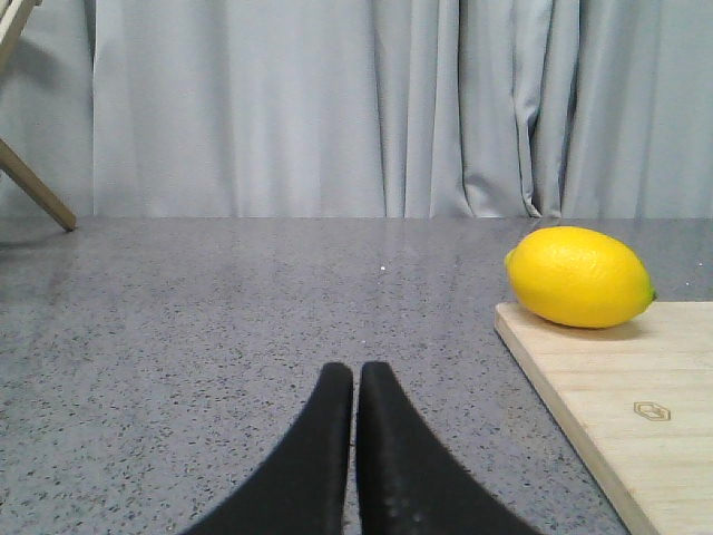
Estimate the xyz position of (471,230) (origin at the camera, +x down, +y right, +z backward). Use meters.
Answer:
(-0.018, 0.139, -0.666)

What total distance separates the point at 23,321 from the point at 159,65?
36.2cm

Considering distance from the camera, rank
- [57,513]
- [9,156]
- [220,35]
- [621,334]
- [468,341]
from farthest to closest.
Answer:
1. [220,35]
2. [9,156]
3. [468,341]
4. [621,334]
5. [57,513]

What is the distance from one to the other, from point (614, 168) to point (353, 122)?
35.3cm

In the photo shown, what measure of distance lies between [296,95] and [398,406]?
24.69 inches

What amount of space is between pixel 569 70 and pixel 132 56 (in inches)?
20.37

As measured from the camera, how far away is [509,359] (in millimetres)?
360

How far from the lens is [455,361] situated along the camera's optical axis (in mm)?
357

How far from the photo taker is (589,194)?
0.725 m

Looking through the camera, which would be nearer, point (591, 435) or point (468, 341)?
point (591, 435)

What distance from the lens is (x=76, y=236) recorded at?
62.3 cm

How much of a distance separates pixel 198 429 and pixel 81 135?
522mm

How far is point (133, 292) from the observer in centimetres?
46.7

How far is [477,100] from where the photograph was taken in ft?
2.229

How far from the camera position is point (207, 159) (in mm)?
691

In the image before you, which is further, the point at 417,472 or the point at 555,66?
the point at 555,66

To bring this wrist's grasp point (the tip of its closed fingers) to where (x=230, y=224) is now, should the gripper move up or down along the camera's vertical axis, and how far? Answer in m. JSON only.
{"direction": "up", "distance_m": 0.058}

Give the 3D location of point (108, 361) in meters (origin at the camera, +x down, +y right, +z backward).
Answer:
(0.075, -0.160, -0.355)

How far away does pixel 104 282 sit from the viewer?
0.489 metres

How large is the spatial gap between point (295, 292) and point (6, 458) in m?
0.244

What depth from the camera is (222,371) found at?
1.125 feet

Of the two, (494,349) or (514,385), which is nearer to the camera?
(514,385)

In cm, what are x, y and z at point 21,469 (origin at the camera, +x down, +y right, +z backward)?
(10.4, -15.6, -25.7)

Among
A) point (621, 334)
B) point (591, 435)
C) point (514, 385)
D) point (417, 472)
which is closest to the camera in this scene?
point (417, 472)

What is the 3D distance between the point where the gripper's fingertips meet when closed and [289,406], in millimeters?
203

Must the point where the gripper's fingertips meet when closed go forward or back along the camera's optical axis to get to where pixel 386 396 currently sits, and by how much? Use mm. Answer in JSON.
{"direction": "back", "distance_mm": 20}

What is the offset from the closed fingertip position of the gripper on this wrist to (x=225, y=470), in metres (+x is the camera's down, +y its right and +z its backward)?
(0.072, -0.061, -0.141)
